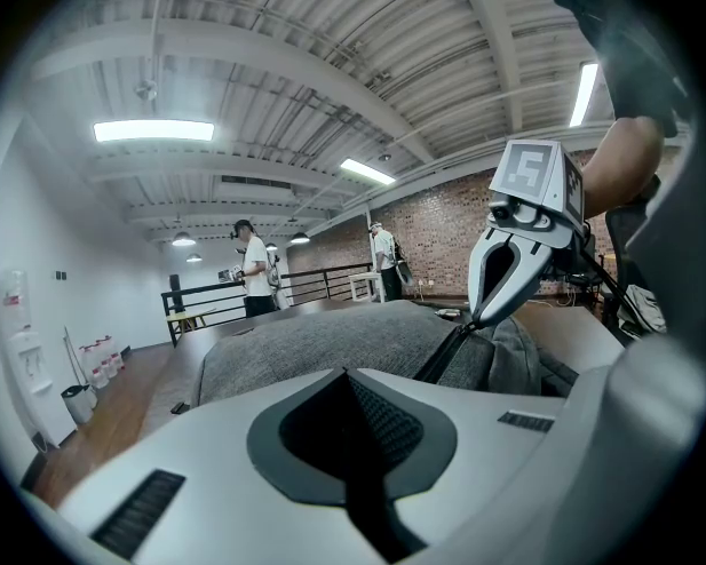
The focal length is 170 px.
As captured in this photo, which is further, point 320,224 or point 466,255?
point 320,224

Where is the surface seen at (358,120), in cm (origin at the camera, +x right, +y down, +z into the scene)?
(11.2, -241.2, 198.0)

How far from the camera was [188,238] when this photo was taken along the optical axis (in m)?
2.714

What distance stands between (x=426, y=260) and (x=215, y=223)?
20.956ft

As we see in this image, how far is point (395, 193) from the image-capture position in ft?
13.101

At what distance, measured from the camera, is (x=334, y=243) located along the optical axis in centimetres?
577.6

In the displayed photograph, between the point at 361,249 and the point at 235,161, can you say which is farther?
the point at 361,249

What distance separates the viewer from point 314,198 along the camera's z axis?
12.481 feet

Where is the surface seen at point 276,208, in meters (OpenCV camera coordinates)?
(-2.239, -2.174, 4.530)

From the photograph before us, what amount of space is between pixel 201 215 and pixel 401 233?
501.5cm

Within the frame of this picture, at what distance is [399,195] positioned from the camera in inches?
154.39

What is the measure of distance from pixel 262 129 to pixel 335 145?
50.21 inches

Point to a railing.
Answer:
(310, 273)

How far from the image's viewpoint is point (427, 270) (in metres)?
3.849

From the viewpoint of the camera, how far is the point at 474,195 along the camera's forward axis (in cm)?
283.6

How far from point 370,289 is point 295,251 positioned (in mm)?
3807

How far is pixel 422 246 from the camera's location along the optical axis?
3836 millimetres
